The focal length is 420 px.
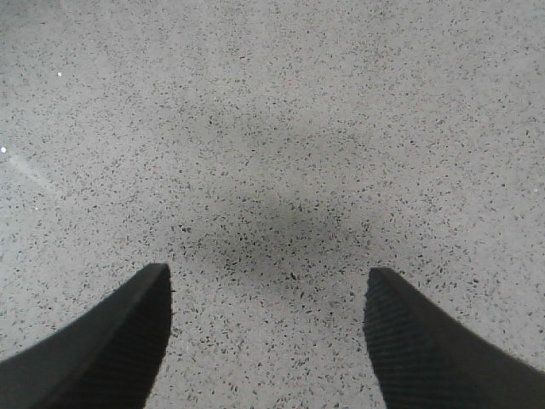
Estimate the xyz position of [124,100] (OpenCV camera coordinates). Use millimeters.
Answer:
(-123, -80, 357)

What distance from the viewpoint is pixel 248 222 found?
304 mm

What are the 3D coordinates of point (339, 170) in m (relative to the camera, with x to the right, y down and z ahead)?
(0.052, -0.018, 0.316)

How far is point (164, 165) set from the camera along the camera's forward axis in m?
0.328

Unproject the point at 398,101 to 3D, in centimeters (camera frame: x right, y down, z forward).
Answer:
(10.3, -7.4, 33.7)

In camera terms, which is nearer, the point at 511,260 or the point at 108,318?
the point at 108,318

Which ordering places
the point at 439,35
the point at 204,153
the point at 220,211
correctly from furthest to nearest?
the point at 439,35 → the point at 204,153 → the point at 220,211

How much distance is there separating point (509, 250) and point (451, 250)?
37 mm

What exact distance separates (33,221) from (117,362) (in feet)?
0.917

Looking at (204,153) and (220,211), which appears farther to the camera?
(204,153)

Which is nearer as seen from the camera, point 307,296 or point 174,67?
point 307,296

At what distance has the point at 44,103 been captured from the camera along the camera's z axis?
1.187ft

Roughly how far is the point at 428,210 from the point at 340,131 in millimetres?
89

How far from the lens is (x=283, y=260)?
29.0 centimetres

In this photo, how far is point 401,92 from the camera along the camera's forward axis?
1.118 ft

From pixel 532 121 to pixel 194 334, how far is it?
0.293m

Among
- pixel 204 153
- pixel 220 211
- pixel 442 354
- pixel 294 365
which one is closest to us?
pixel 442 354

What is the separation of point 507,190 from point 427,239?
0.228ft

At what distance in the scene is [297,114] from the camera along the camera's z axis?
339 mm

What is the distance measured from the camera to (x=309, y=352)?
265 millimetres

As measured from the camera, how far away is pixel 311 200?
307 millimetres

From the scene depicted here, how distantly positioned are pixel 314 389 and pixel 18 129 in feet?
1.012

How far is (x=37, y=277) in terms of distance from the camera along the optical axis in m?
0.299
